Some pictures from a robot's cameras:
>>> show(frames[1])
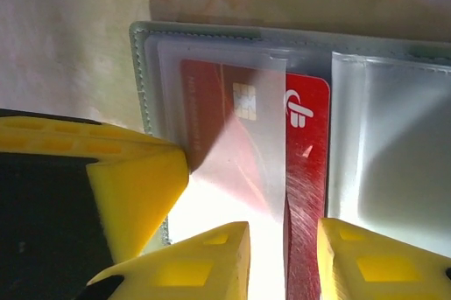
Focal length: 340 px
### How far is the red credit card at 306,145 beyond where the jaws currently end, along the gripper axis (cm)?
1.2

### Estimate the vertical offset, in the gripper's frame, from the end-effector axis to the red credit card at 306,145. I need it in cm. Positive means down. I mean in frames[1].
-2.1

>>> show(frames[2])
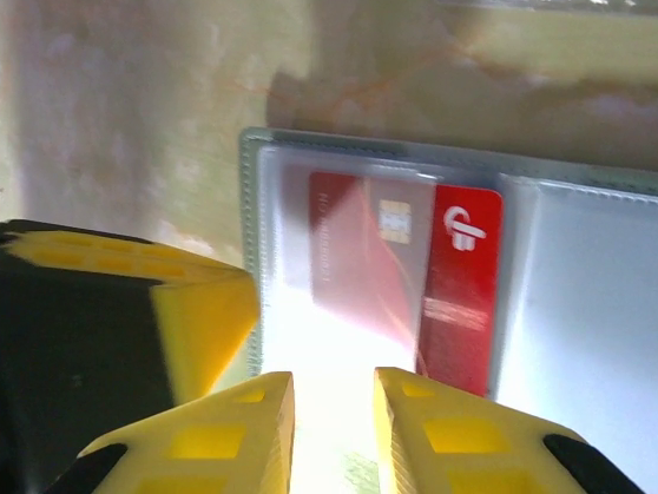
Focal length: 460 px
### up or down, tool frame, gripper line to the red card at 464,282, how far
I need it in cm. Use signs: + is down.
-0.8

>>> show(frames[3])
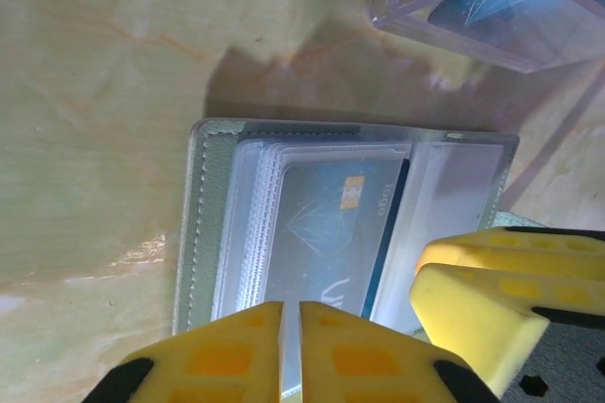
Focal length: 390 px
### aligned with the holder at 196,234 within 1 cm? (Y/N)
N

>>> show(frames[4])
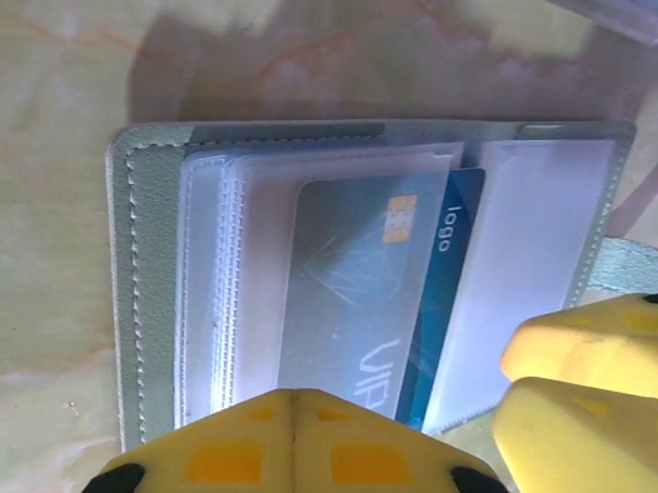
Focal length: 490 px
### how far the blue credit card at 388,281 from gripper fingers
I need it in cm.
4.2

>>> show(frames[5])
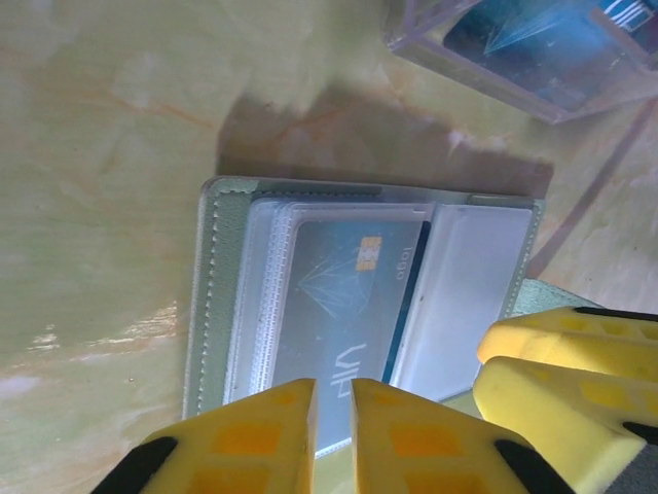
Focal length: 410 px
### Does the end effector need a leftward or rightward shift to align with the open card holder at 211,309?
left

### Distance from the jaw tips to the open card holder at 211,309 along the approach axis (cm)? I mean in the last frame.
1.7

